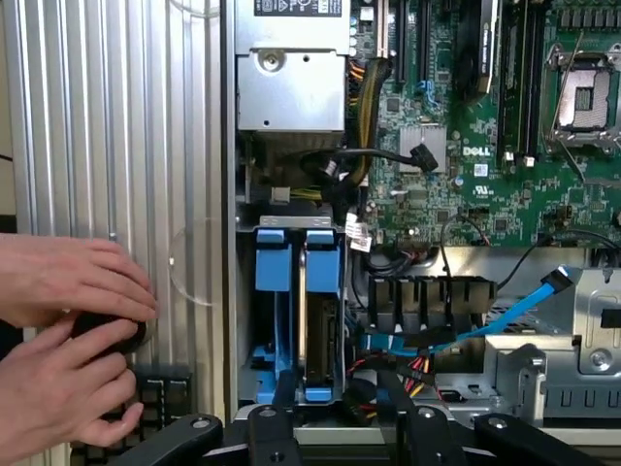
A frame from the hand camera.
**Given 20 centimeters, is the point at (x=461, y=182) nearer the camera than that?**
no

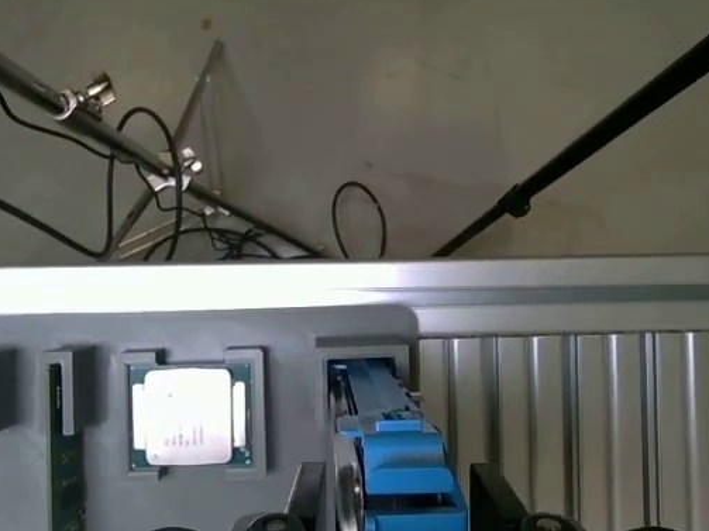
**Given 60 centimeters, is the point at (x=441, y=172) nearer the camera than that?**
no

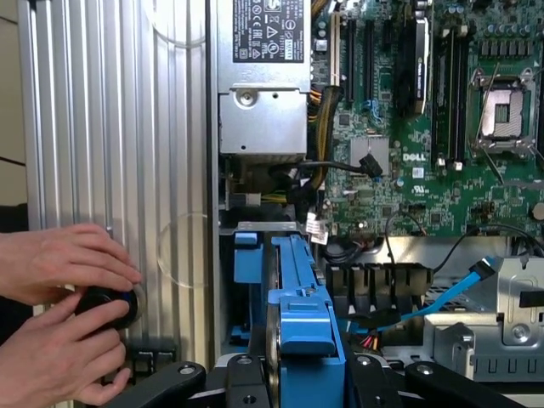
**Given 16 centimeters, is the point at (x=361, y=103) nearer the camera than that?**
no

